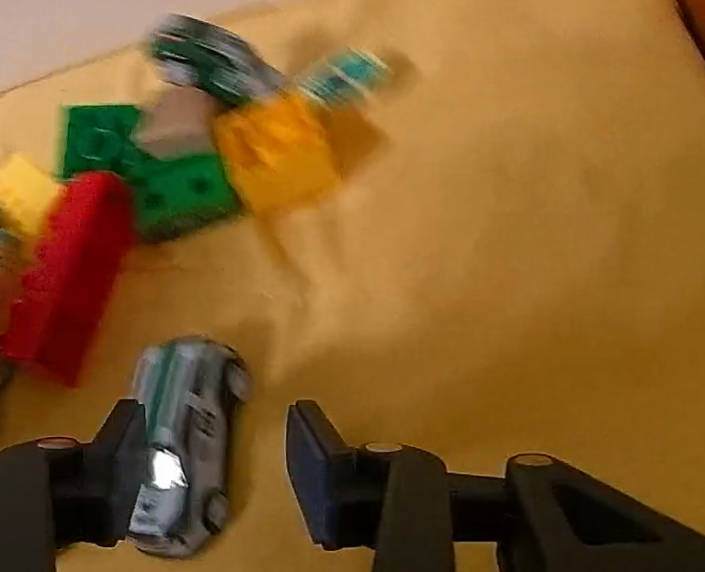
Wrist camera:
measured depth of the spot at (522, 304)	183 mm
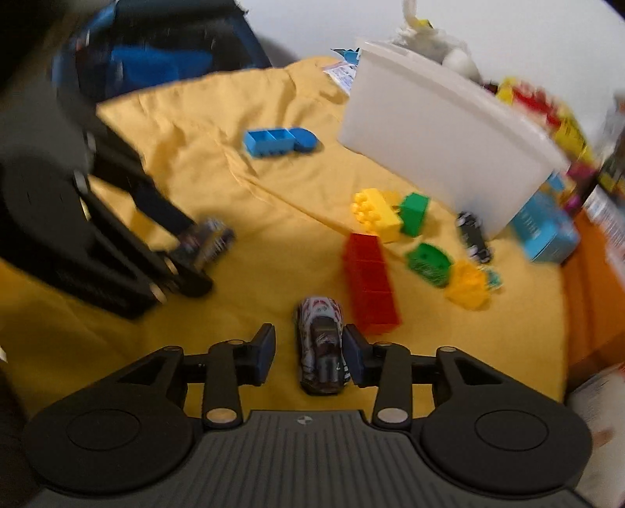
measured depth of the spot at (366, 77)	268 mm
